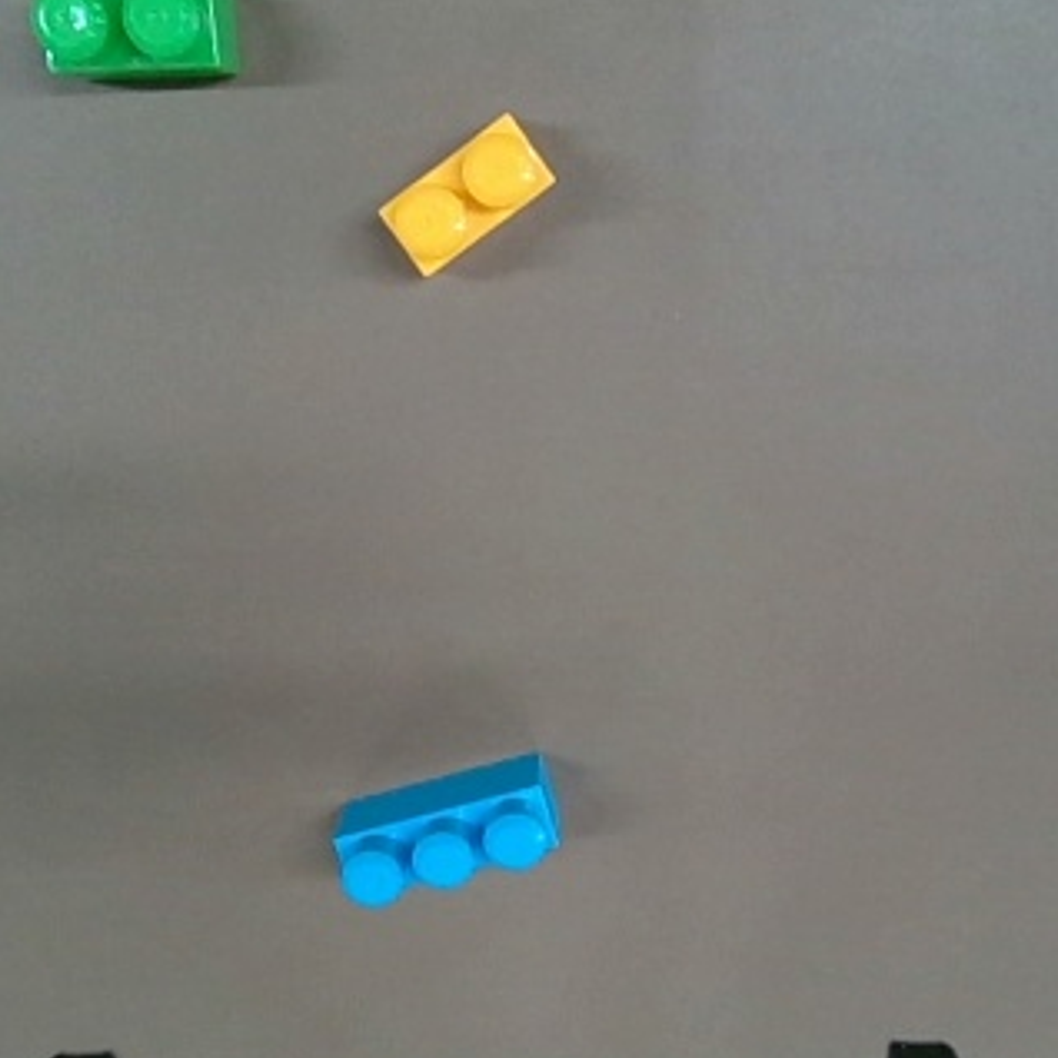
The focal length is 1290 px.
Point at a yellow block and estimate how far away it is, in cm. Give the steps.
Location: (497, 171)
Edge pixels: (400, 245), (530, 148)
Size in pixels = sqrt((530 - 400)**2 + (245 - 148)**2) = 162 px
Physical size ~ 6.0 cm
Depth = focal length * physical size / size in pixels = 1290 * 6.0 / 162 = 47.8 cm
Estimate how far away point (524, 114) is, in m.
0.516
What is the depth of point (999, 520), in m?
0.575
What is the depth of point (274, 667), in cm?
57.8
